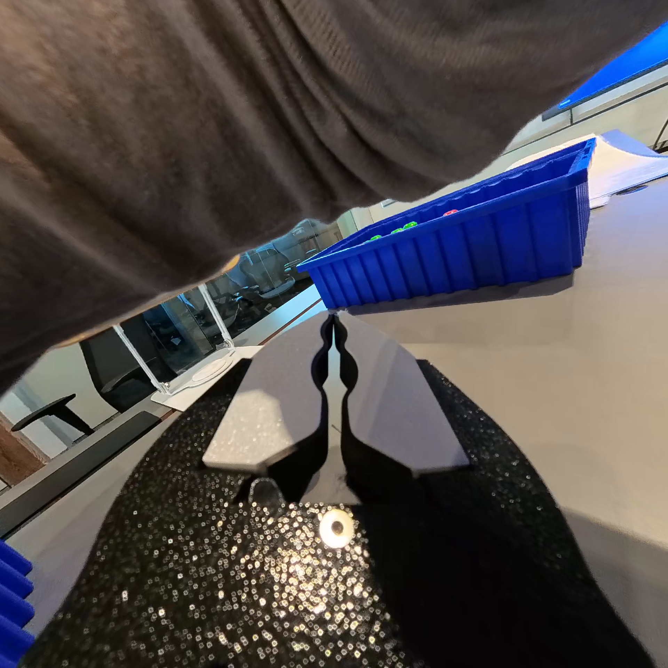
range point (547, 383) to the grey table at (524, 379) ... 0.5 inches
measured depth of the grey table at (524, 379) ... 7.9 inches
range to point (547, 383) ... 7.4 inches
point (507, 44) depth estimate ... 2.5 inches
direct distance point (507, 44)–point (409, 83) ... 0.8 inches
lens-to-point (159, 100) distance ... 2.7 inches
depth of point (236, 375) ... 3.5 inches
